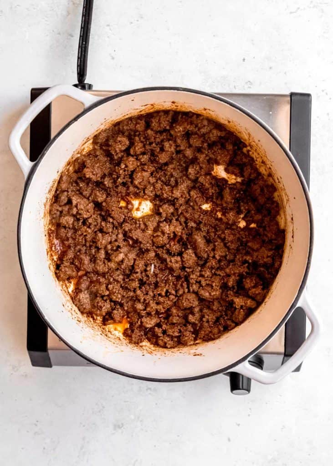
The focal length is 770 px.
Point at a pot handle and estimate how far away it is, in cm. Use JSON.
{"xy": [292, 360], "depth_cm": 66.7}
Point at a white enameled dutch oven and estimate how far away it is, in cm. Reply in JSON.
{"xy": [119, 348], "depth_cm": 73.6}
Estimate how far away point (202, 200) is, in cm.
76.0
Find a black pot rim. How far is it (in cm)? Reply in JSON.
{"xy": [264, 128], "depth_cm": 65.3}
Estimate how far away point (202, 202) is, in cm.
76.0
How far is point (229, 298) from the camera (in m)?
0.748
